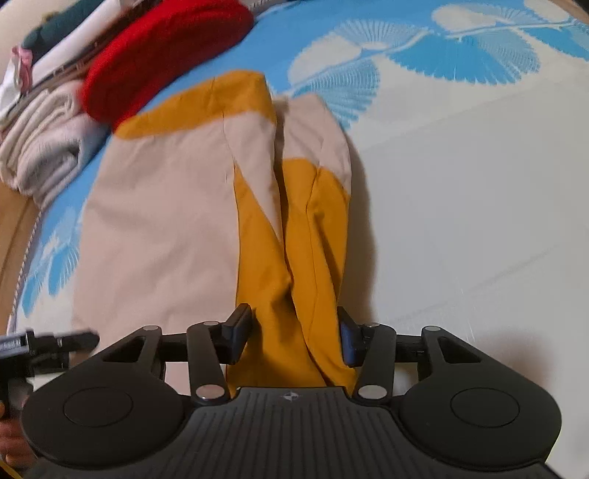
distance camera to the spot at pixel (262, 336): 0.131 m.
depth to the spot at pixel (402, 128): 0.253 m.
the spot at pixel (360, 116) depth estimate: 0.284 m.
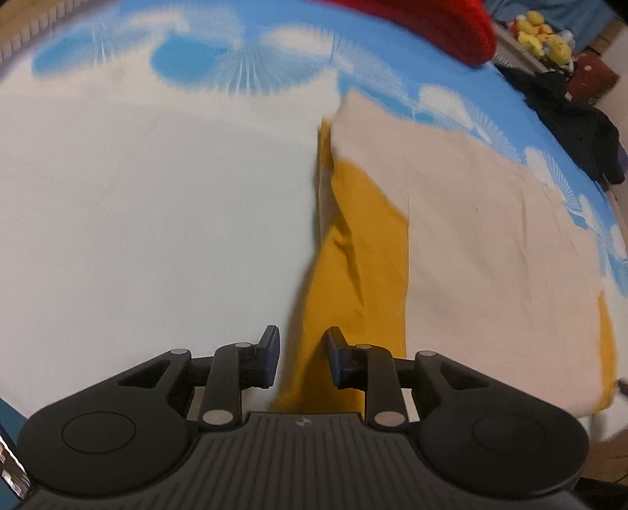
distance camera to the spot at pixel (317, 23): 0.458 m.
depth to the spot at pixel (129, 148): 0.238 m.
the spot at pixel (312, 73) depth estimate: 0.362 m.
